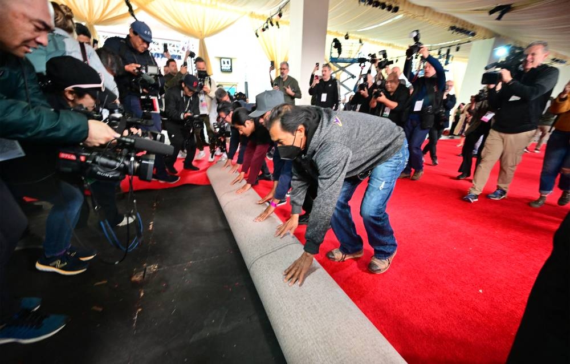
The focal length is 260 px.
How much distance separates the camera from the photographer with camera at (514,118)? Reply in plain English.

2.28 meters from the camera.

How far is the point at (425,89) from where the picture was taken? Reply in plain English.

Looks like 3.00 meters.

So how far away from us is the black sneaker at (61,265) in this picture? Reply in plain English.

That's 1.61 meters.

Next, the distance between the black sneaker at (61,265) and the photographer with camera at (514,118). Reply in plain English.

It comes to 3.61 meters.

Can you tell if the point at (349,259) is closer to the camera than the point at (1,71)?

no

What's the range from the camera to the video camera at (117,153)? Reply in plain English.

About 1.30 meters.

